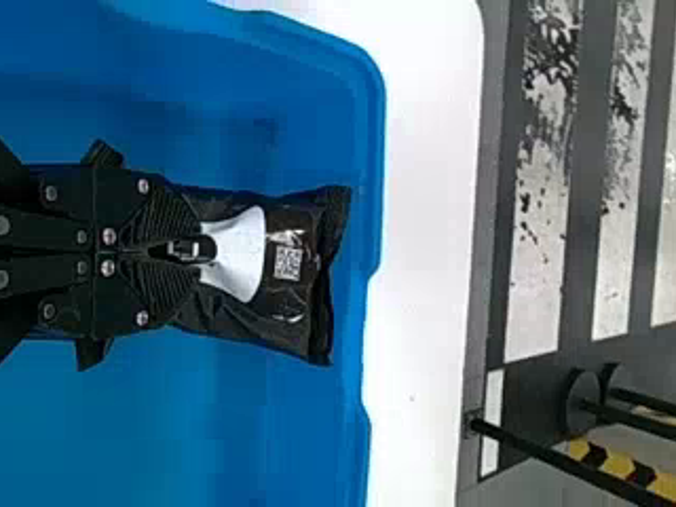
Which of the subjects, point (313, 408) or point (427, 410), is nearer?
point (313, 408)

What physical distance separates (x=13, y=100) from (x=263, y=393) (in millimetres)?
214

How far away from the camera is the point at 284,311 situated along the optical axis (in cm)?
23.7

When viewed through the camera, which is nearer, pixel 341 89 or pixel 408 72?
pixel 341 89

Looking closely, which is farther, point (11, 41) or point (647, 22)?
point (647, 22)

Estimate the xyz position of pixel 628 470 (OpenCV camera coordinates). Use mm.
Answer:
(1262, 943, 1957)

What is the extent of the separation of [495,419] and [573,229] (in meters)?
0.911

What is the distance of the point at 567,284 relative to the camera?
6.672 ft

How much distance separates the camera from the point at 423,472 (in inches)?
15.82

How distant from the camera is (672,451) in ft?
6.712

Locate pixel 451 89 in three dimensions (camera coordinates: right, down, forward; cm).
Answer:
(9.7, -14.1, 39.0)

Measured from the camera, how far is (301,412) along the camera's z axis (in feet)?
0.918

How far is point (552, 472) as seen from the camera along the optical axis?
2077mm

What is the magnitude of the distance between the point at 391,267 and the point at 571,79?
6.474 ft

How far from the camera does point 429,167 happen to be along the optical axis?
0.383 m

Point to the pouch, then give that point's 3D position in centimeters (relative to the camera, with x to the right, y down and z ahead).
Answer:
(303, 303), at (-1.8, 2.6, 23.9)

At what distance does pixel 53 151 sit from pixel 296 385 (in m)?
0.186

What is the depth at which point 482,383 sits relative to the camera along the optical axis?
1720mm
